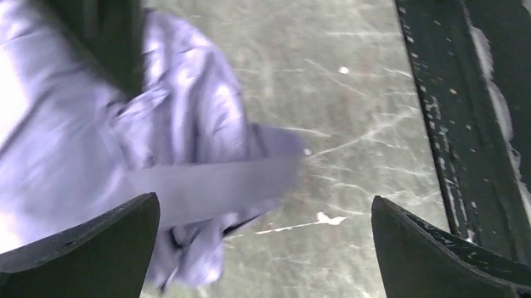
<question>Please say whether the black base rail seen at column 464, row 125 lies to the right of the robot's hand.</question>
<answer>Yes</answer>
<question>how far in front of the tool tip is the black base rail seen at column 464, row 125, along the approach</question>
<answer>Approximately 7.2 inches</answer>
